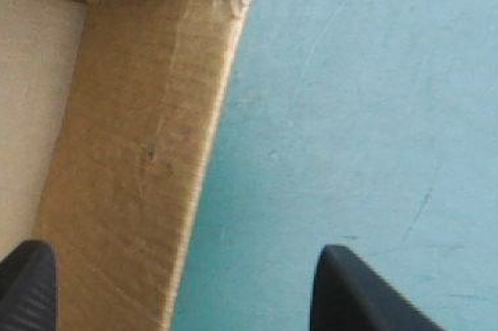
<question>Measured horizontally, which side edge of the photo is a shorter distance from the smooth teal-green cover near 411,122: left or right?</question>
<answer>right</answer>
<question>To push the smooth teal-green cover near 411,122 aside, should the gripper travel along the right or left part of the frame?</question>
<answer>right</answer>
